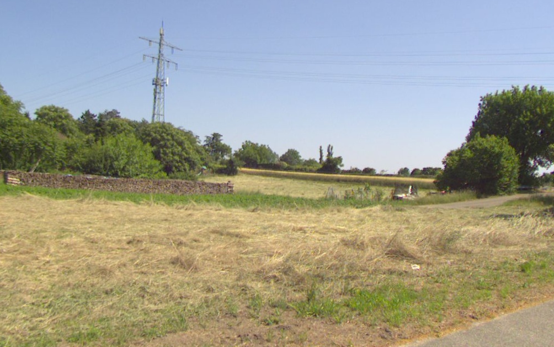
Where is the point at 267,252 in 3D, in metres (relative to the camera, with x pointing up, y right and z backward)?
(-1.43, -0.19, -10.27)

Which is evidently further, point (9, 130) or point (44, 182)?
point (9, 130)

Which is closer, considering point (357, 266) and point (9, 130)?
point (357, 266)

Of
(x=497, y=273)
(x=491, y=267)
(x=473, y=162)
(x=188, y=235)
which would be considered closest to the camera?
(x=497, y=273)

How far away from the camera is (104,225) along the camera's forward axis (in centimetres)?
1485

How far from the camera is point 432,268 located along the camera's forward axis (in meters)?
8.28

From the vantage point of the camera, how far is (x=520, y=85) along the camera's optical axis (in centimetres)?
6605

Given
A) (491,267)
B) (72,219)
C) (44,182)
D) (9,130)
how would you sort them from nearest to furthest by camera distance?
(491,267), (72,219), (44,182), (9,130)

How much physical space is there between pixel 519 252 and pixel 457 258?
1640 millimetres

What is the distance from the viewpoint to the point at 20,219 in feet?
48.8

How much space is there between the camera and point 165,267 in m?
8.46

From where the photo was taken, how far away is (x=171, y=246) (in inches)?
425

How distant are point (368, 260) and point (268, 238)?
4.88m

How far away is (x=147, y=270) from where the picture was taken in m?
8.10

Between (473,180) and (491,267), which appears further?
(473,180)

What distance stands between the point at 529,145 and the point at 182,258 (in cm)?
6893

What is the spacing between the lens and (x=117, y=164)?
5655 centimetres

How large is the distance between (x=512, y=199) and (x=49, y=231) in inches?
1881

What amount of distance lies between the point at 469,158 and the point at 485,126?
12.2 m

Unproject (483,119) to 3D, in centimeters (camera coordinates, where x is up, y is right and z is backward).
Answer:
(609, 2425, -6819)

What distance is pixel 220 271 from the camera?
842 cm

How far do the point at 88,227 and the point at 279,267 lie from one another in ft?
23.7

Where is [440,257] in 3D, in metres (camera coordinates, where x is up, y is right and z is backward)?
(-1.37, 2.72, -9.56)
